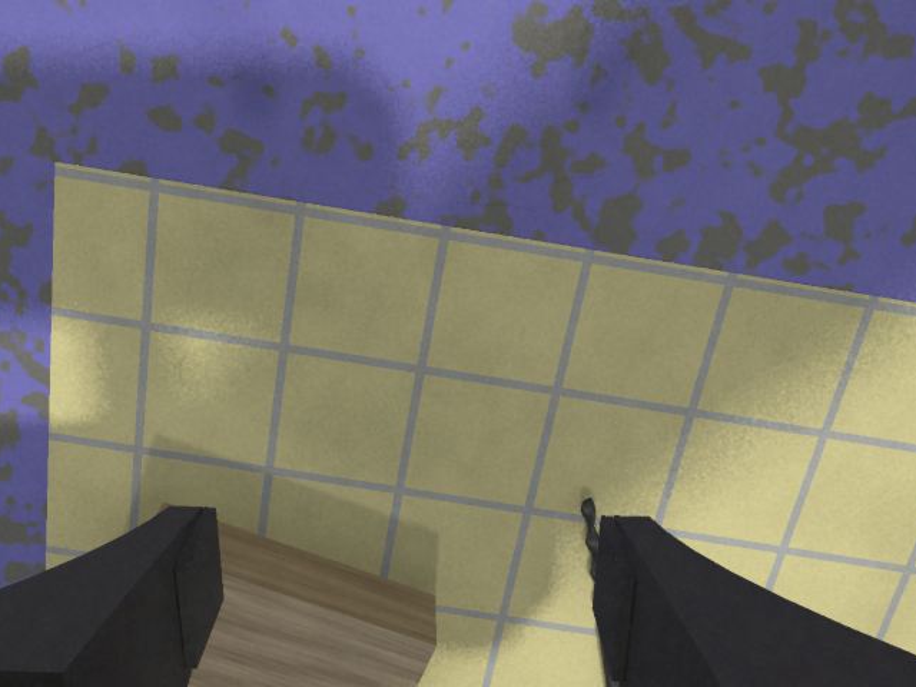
* **Vertical direction from the gripper's centerline to the surface at (191, 85) in wrist view:** up
* **finger alignment to the block at pixel (311, 621):** left 21 millimetres and down 45 millimetres
* **distance, fingertips to the surface at (322, 442):** 65 millimetres
* **fingertip-to-surface at (191, 85) lateral offset:** left 43 millimetres
* **estimated depth of the block at pixel (311, 621):** 173 millimetres
